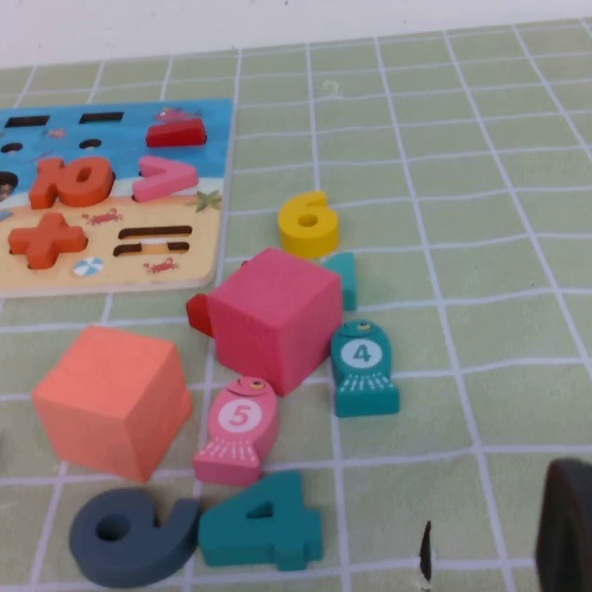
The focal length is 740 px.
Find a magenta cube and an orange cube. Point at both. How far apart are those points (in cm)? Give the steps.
Magenta cube: at (275, 316), depth ~ 26.6 cm
Orange cube: at (114, 401), depth ~ 24.3 cm
Gap in the image plane ~ 5.9 cm
Depth gap = 26.6 - 24.3 = 2.3 cm
Distance = sqrt(gap in the image plane**2 + depth gap**2) = sqrt(5.9**2 + 2.3**2) = 6.3 cm
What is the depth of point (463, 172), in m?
0.408
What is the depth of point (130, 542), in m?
0.228
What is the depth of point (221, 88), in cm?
50.9
